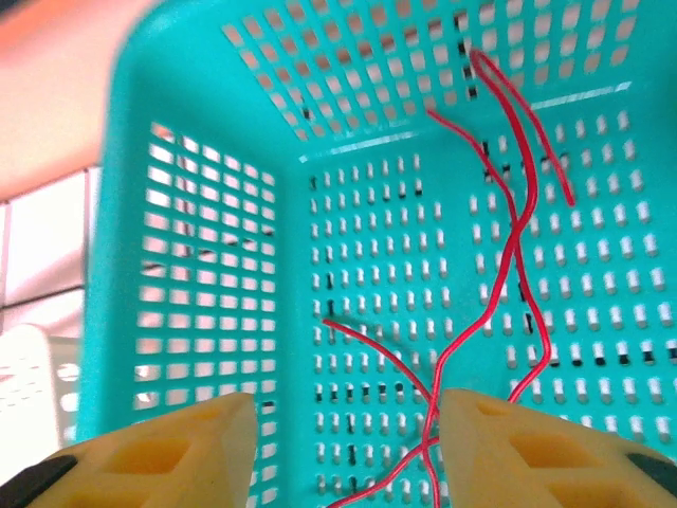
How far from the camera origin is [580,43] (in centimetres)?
18.0

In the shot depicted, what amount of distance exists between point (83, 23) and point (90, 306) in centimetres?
16.6

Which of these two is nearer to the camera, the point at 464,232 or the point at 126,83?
the point at 126,83

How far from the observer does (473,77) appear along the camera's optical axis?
199 millimetres

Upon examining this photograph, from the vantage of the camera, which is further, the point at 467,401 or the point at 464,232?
the point at 464,232

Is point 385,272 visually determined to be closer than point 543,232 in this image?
No

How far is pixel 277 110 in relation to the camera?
8.69 inches

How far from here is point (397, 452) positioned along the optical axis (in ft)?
0.667

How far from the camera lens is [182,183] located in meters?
0.197

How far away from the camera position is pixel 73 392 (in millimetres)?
200

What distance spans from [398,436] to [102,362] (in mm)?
137

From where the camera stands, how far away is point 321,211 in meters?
0.245

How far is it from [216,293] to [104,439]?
133 mm

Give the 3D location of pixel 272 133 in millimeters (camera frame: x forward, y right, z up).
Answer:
(232, -37, 69)

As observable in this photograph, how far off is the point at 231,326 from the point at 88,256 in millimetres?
182

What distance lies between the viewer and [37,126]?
0.972 feet

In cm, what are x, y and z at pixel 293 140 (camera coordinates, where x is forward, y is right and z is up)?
(23.9, -2.6, 6.8)

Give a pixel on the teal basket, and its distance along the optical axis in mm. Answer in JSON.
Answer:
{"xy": [190, 265], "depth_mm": 192}
